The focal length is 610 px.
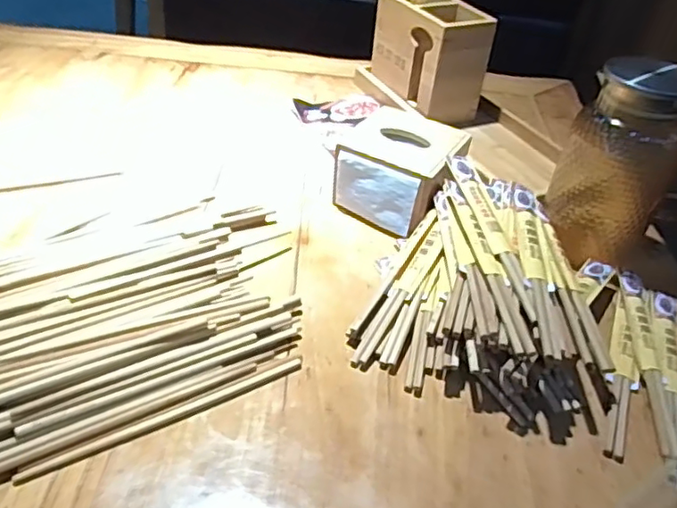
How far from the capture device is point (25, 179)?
754 millimetres

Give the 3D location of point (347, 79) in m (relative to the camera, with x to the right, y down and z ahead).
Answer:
(0.015, -0.302, 1.070)

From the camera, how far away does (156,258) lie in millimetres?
598

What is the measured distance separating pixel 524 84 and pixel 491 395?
0.775 meters

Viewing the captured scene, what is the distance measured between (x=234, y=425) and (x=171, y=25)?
1.726 meters

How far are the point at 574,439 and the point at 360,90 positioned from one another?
68.9 centimetres

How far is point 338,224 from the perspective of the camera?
0.736 m

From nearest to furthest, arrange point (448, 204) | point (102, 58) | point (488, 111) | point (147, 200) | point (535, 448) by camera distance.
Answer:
point (535, 448) < point (448, 204) < point (147, 200) < point (488, 111) < point (102, 58)

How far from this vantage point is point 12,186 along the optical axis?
0.744 meters

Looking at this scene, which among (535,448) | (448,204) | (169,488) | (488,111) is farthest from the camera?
(488,111)

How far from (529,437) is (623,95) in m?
0.353

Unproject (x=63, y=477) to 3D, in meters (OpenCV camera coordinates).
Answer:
(-0.201, 0.163, 0.446)

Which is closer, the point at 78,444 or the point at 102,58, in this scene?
the point at 78,444

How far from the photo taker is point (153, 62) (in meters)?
1.094

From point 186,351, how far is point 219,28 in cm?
165.0

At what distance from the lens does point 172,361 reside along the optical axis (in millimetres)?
516

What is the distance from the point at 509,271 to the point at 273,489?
282 millimetres

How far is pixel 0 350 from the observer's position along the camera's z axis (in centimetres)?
49.8

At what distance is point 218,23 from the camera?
1.940 m

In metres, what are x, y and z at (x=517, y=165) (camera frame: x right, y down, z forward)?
(0.247, -0.121, 0.851)

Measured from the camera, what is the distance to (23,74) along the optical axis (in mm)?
978

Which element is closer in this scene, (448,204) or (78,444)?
(78,444)

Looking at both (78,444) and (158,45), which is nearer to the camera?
(78,444)
